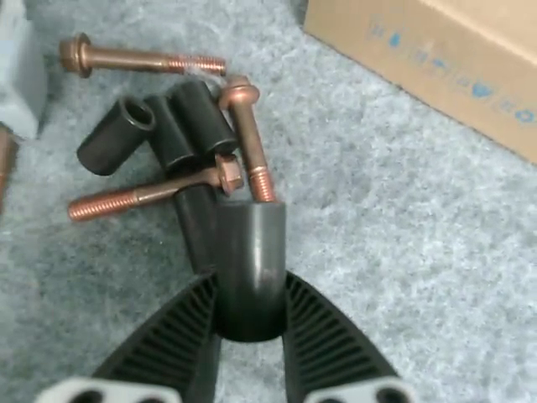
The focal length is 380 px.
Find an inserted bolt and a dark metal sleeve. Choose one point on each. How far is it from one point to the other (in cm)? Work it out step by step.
Inserted bolt: pixel (226, 176), depth ≈ 16.0 cm
Dark metal sleeve: pixel (129, 122), depth ≈ 14.7 cm
Difference across the image ≈ 4.1 cm
Depth difference = 16.0 - 14.7 = 1.3 cm
Straight-line distance = sqrt(difference across the image^2 + depth difference^2) = sqrt(4.1^2 + 1.3^2) = 4.3 cm
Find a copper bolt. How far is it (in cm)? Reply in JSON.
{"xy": [80, 56], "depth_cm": 17.2}
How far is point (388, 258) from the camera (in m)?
0.17
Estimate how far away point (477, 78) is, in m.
0.17
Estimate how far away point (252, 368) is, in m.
0.15
